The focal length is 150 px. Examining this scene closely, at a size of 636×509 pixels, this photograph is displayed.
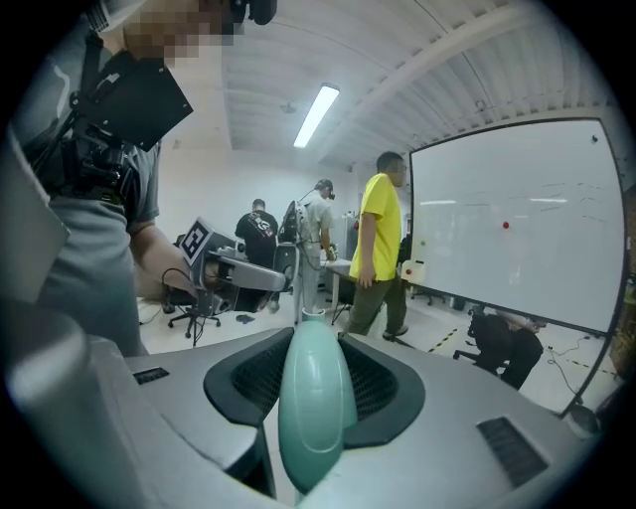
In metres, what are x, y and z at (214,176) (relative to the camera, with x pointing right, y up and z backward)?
(-2.133, 1.614, -2.642)

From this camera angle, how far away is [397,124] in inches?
78.53

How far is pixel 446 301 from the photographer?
262.0cm

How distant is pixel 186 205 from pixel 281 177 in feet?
7.059

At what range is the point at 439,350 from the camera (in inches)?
51.80

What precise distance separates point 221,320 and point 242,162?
3.120m

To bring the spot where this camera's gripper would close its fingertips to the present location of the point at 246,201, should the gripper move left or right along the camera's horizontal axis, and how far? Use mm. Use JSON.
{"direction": "left", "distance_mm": 1431}

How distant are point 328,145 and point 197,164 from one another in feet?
9.268

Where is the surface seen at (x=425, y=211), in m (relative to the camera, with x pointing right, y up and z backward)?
(0.753, 0.284, -0.877)

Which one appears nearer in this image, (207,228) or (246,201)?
(207,228)

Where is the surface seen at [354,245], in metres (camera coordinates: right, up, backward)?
(0.823, 0.164, -3.126)

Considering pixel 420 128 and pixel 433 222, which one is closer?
pixel 433 222

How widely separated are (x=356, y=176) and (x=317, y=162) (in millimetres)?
1073

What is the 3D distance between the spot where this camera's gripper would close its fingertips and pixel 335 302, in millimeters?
2516

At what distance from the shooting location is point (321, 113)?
5.023 ft

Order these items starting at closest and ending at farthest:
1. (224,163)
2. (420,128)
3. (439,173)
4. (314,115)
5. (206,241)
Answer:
(206,241)
(439,173)
(314,115)
(420,128)
(224,163)

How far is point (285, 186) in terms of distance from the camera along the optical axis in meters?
3.200

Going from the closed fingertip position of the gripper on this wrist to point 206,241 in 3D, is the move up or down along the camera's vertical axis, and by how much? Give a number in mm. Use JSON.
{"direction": "up", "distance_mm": 72}

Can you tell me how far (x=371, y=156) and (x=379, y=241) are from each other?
10.904 ft

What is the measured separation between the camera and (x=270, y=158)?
9.918ft

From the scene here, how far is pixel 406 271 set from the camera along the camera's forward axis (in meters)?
0.897

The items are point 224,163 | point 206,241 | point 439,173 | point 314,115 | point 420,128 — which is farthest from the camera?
point 224,163

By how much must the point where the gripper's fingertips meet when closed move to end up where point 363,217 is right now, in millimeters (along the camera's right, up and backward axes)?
(321, 286, -843)

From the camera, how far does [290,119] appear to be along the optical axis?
218.1 cm

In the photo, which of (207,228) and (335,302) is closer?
(207,228)

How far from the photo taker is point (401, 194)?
4326 millimetres

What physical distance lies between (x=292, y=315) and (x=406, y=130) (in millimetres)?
3894
